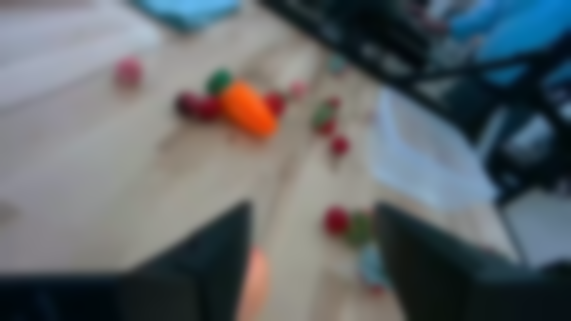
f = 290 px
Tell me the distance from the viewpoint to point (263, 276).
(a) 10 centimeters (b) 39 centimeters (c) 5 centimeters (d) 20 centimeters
(d)
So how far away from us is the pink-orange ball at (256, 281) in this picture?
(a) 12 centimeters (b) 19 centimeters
(b)
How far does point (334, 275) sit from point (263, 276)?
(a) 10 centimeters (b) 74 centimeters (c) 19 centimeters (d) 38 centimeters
(a)
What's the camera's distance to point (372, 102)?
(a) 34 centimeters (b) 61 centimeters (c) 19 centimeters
(b)
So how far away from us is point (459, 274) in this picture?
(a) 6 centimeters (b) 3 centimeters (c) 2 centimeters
(a)
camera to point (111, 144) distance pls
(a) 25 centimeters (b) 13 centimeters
(a)
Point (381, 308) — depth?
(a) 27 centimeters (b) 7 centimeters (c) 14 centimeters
(a)
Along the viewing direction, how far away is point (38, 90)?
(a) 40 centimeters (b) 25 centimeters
(b)
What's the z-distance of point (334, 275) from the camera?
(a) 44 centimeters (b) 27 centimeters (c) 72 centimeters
(b)
